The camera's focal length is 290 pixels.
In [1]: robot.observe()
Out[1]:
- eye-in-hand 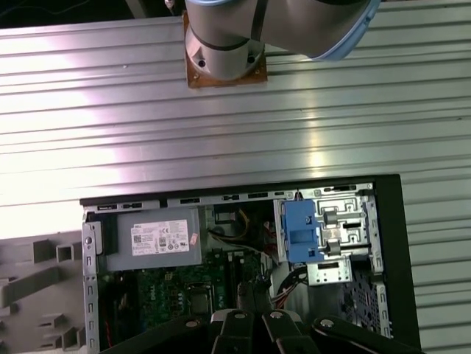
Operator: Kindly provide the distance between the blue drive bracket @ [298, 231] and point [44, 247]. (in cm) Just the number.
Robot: 46.1
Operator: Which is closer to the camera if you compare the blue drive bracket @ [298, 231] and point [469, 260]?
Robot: blue drive bracket @ [298, 231]
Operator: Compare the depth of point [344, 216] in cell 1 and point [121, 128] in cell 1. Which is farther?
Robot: point [121, 128] in cell 1
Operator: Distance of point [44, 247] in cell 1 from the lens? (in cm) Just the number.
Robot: 53.3
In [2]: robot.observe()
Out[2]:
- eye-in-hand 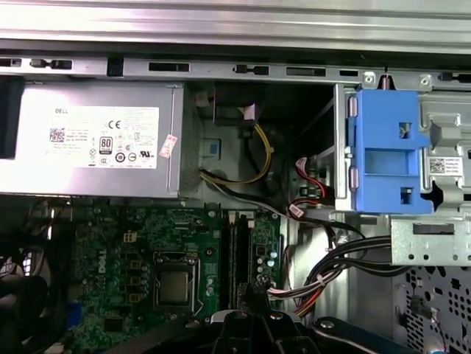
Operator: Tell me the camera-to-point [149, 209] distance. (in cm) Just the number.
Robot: 33.6
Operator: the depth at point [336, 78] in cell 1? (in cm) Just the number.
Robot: 58.9
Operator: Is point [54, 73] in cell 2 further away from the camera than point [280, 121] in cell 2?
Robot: No
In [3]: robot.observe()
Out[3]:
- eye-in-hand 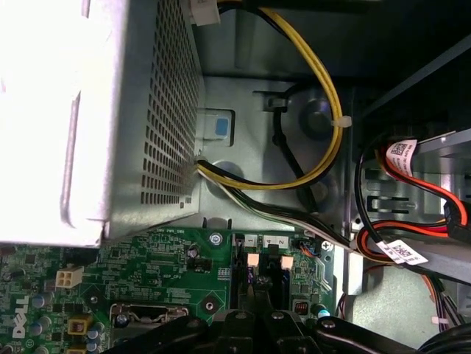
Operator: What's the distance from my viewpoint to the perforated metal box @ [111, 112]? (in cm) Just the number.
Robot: 5.4
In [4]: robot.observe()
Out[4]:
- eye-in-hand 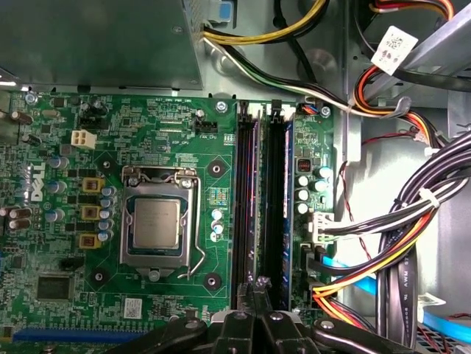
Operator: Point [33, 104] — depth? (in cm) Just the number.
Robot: 20.0
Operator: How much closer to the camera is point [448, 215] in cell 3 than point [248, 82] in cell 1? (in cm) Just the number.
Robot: 45.3
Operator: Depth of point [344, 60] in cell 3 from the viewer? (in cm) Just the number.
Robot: 17.1
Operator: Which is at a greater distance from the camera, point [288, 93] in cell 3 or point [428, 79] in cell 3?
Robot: point [288, 93] in cell 3
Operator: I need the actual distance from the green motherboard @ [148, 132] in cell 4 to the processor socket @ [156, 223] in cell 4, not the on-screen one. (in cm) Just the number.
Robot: 6.2
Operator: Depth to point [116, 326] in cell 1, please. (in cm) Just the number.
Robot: 39.1
